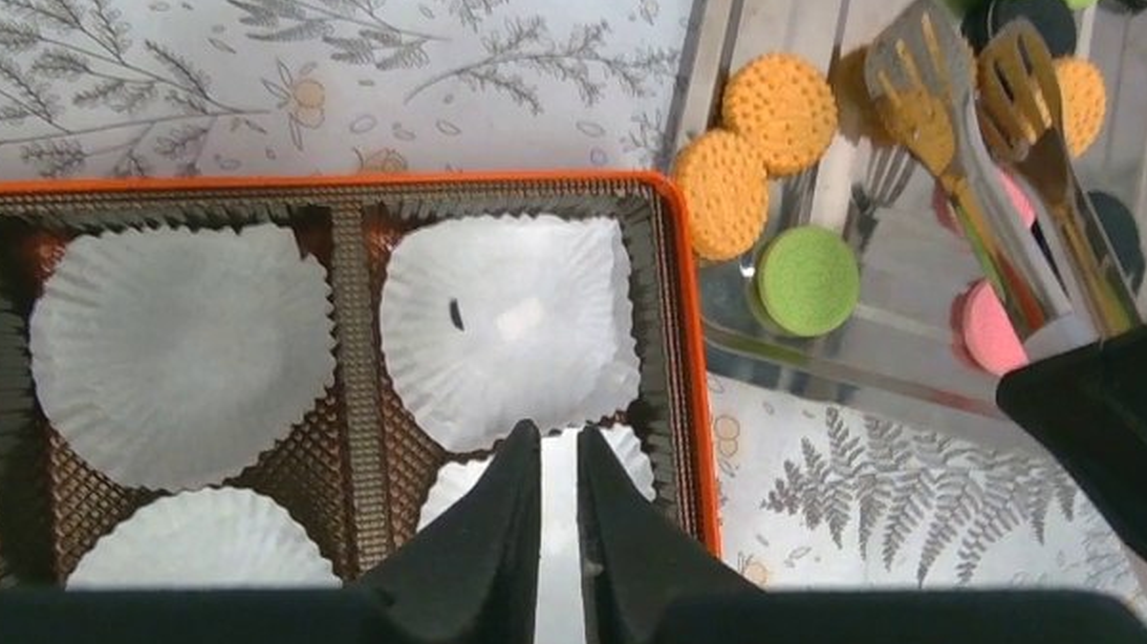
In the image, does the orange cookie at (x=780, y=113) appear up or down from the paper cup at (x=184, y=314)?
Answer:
Up
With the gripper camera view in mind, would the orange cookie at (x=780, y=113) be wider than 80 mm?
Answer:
No
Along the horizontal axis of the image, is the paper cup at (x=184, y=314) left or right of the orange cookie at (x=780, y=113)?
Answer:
Left
